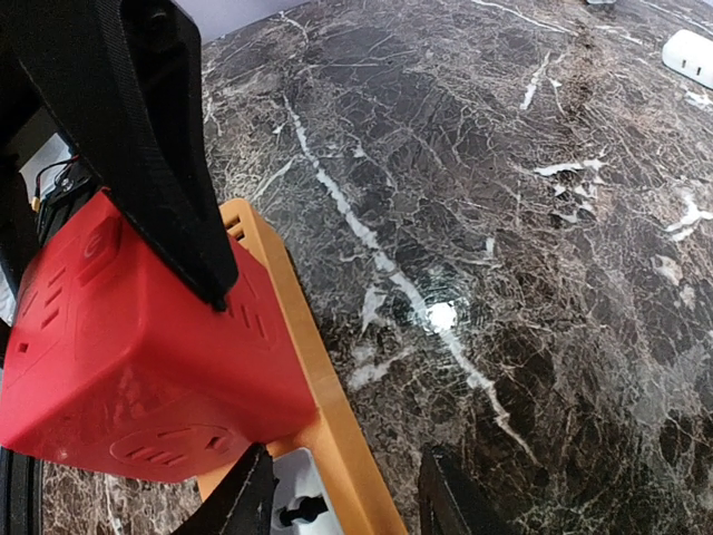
distance from the spot at (524, 285) to the plug located at (135, 357)?
Approximately 0.135 meters.
Need the closer of the spot at (569, 94) and the plug located at (135, 357) to the camera.
The plug located at (135, 357).
Report the depth value at the spot at (557, 30).
Approximately 0.240 meters.
Looking at this photo, what's the depth of the spot at (156, 507)?
Approximately 0.126 meters.
Camera-to-spot at (524, 285) range?
Approximately 0.139 meters.
